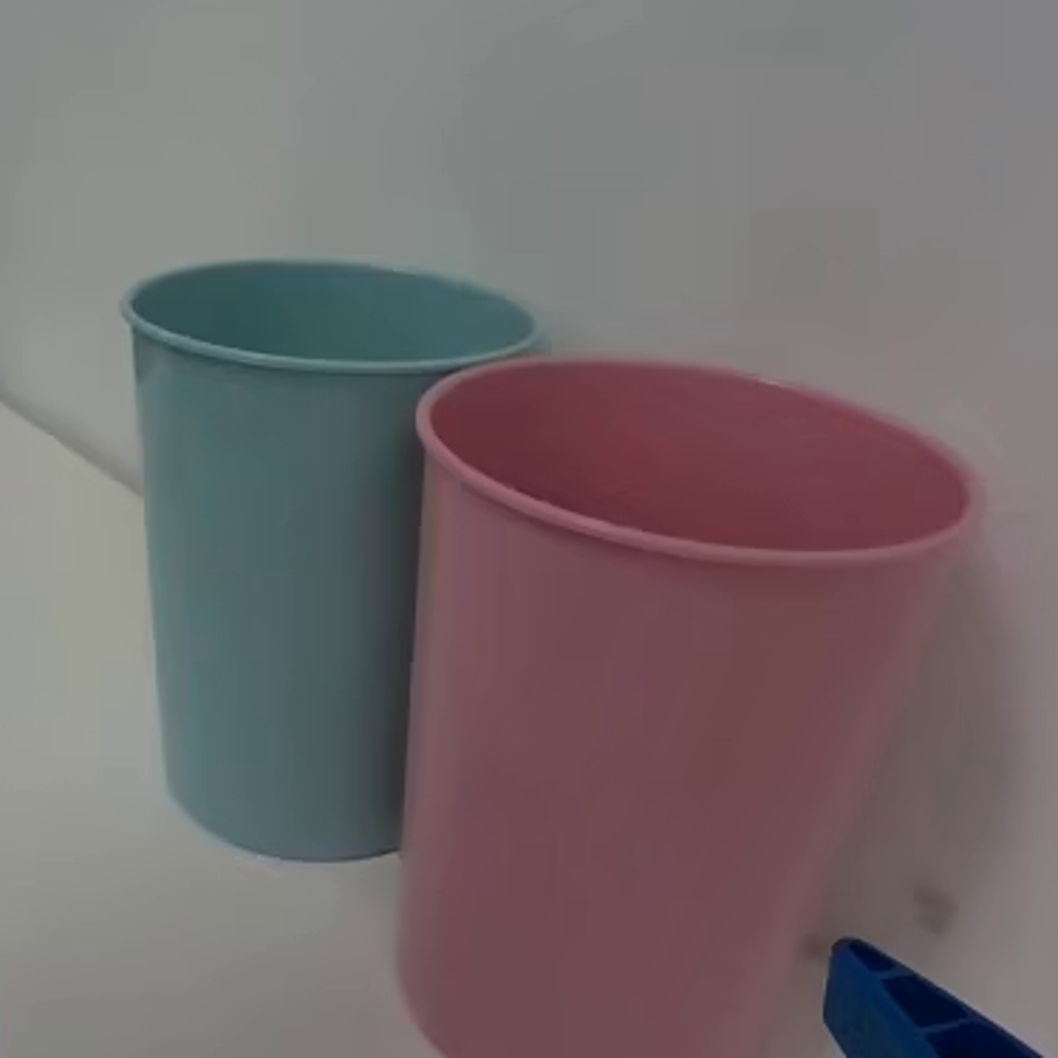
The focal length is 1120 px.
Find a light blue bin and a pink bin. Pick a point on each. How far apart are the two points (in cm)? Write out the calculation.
Light blue bin: pixel (301, 567), depth ≈ 41.0 cm
Pink bin: pixel (654, 734), depth ≈ 30.0 cm
Gap in the image plane ≈ 11.9 cm
Depth gap = 41.0 - 30.0 = 11.0 cm
Straight-line distance = √(gap in the image plane² + depth gap²) = √(11.9² + 11.0²) = 16.2 cm
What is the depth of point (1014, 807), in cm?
38.3
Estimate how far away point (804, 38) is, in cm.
36.2
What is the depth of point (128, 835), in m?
0.493
